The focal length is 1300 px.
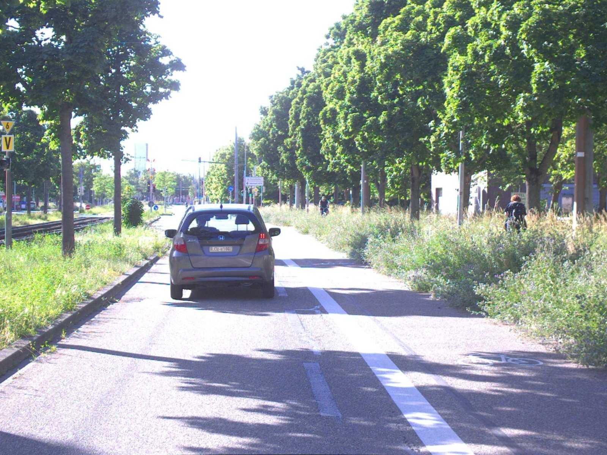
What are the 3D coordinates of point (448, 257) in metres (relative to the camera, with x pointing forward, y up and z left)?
(23.79, -0.55, -2.65)

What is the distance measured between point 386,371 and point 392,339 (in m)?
2.71

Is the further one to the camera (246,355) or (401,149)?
(401,149)

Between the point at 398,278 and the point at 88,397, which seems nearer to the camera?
the point at 88,397

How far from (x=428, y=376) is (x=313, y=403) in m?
1.77

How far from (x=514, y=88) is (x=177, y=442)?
71.5 ft

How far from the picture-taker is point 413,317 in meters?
17.4

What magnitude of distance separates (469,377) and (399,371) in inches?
29.4

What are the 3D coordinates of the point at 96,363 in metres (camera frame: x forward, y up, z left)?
(12.46, -1.30, 1.99)

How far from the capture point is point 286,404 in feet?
32.6

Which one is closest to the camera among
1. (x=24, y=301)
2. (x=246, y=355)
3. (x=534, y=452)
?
(x=534, y=452)

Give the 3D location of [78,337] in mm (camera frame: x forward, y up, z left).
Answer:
(14958, -1257, 2593)

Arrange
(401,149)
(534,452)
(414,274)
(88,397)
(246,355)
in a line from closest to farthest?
(534,452), (88,397), (246,355), (414,274), (401,149)

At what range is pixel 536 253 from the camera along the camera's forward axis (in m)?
18.2

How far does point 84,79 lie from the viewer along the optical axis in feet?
83.0

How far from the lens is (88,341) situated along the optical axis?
14.6 metres

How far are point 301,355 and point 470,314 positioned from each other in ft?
16.7

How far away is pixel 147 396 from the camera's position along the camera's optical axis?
1044cm

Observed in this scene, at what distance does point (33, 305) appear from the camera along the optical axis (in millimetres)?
14905

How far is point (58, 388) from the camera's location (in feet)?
35.6

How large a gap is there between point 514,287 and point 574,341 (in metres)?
3.85

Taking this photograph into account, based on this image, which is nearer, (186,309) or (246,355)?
(246,355)

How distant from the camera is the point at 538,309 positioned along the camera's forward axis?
576 inches
